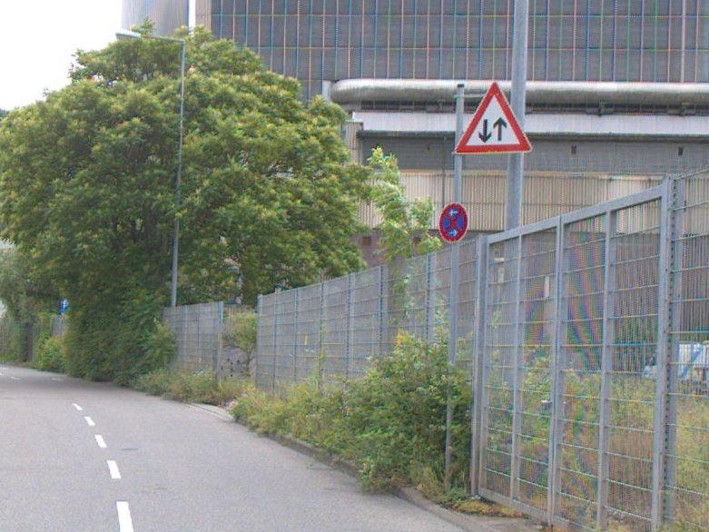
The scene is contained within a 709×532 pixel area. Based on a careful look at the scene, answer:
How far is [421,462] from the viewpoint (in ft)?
54.5

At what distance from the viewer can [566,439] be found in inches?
504

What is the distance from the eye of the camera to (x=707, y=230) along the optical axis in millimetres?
9937

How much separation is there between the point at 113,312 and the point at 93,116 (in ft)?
26.6

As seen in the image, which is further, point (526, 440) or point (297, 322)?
point (297, 322)

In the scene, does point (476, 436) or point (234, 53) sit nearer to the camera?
point (476, 436)

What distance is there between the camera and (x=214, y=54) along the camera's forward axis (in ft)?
186

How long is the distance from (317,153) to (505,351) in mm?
38921

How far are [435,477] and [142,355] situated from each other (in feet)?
112

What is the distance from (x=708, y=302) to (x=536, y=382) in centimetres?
401

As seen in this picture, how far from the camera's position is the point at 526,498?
45.7 feet

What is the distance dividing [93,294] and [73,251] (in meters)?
3.77

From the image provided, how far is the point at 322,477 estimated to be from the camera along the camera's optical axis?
18.7 metres

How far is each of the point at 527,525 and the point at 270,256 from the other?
4443 centimetres

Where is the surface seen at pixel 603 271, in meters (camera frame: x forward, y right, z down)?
(12.06, 1.99, 0.05)

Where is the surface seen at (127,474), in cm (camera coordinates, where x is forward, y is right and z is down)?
(1844, -289, 253)

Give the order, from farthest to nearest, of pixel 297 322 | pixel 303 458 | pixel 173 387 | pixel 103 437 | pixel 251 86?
pixel 251 86 > pixel 173 387 > pixel 297 322 > pixel 103 437 > pixel 303 458

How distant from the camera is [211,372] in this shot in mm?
40286

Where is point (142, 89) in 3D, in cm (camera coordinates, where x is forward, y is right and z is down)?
(4819, -697, -555)

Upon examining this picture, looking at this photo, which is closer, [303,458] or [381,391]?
[381,391]

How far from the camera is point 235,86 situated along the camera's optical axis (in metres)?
51.9

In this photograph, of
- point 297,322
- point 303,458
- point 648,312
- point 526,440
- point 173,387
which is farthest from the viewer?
point 173,387

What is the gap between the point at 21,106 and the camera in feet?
189
